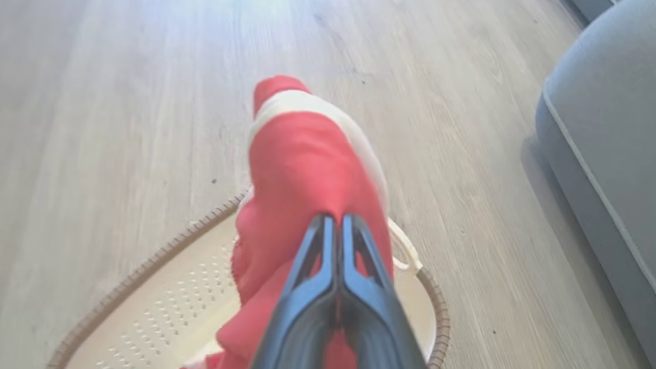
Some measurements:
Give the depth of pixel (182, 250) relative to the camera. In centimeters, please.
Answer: 35.2 cm.
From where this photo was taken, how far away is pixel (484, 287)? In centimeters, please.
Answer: About 55.9 cm.
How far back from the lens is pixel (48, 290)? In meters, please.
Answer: About 0.453 m.
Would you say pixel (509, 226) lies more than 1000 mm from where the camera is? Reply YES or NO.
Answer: NO
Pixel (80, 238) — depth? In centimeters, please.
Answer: That's 49.2 cm.
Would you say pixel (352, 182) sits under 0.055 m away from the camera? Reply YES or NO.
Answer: NO
